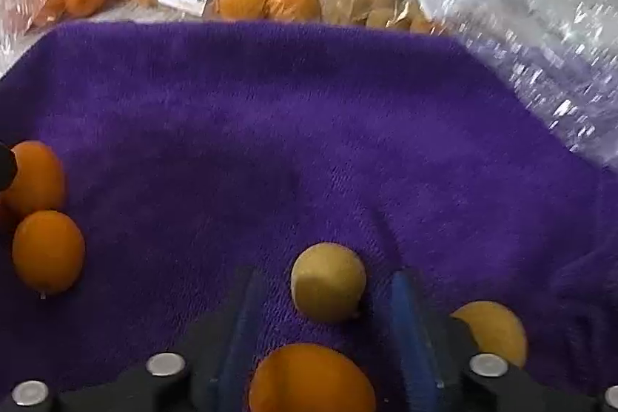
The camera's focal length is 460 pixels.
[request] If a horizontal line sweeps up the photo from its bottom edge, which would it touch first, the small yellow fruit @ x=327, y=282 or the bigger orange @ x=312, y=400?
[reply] The bigger orange.
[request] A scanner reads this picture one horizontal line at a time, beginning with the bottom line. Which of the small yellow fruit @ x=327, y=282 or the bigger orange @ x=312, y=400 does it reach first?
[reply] The bigger orange.
